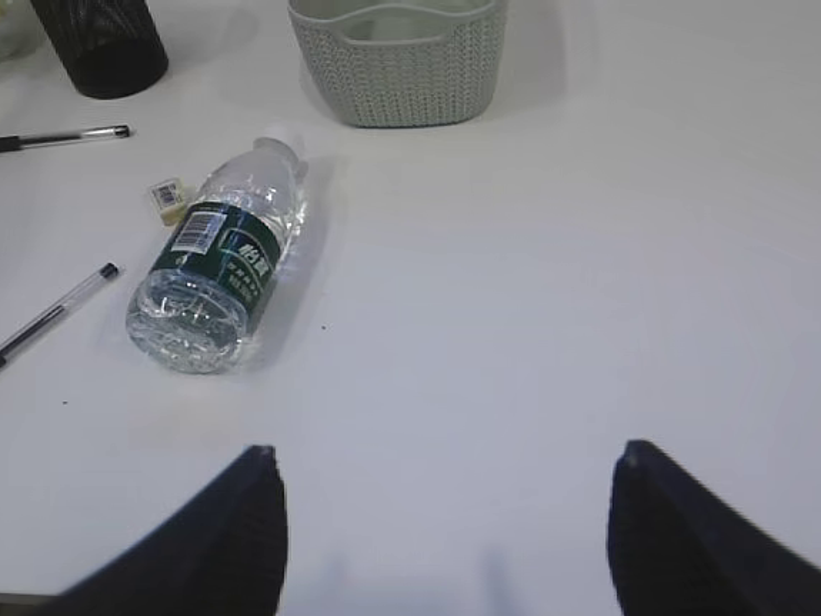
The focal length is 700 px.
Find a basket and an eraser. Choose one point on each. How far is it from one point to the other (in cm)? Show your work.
Basket: at (397, 65), depth ≈ 47.7 cm
Eraser: at (169, 195), depth ≈ 48.3 cm
Difference across the image ≈ 18.0 cm
Depth difference = 48.3 - 47.7 = 0.6 cm
Total distance = sqrt(difference across the image^2 + depth difference^2) = sqrt(18.0^2 + 0.6^2) = 18.0 cm
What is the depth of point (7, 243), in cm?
48.0
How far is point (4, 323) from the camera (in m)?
0.435
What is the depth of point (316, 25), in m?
0.457
